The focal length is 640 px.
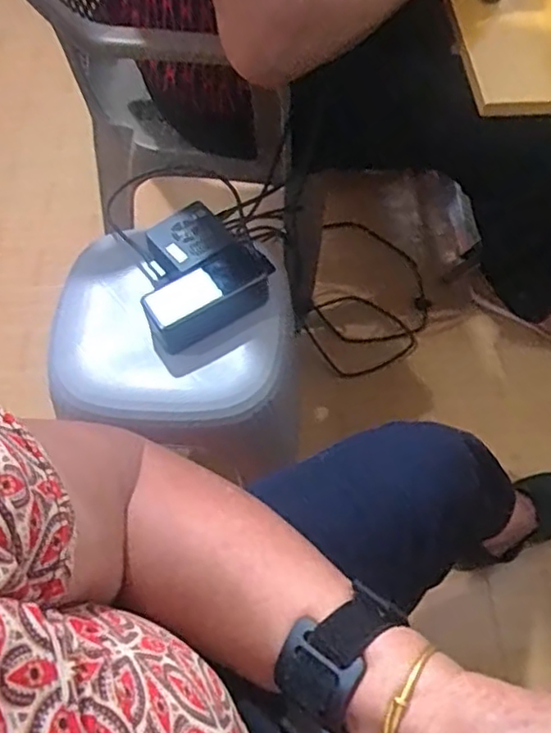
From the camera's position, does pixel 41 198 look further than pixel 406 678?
Yes

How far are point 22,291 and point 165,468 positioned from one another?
77.4 cm

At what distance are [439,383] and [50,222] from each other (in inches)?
26.78

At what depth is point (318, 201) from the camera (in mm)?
793

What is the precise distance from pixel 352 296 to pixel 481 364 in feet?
0.76

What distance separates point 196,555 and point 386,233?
3.117 ft

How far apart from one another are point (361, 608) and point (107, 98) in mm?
673

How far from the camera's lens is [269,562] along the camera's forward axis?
11.36 inches

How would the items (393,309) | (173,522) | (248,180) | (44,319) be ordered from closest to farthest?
(173,522) < (248,180) < (44,319) < (393,309)

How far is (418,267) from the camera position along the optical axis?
107.8cm

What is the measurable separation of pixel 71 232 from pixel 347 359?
49.7 centimetres

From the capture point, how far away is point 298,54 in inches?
22.87

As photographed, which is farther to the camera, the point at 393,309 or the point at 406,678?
the point at 393,309

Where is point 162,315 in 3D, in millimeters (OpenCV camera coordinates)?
(-112, -51, 637)

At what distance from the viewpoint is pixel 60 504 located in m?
0.24

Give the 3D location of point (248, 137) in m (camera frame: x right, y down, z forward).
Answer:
(-0.034, -0.288, 0.800)

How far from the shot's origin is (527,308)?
876 millimetres

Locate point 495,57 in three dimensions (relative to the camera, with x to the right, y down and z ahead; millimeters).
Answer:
(208, -292, 606)

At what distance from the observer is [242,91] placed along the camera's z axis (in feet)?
2.35

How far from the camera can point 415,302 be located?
1057mm

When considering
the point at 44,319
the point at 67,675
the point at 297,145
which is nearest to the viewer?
the point at 67,675

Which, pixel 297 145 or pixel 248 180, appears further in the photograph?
pixel 248 180

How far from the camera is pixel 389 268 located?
107.4 cm
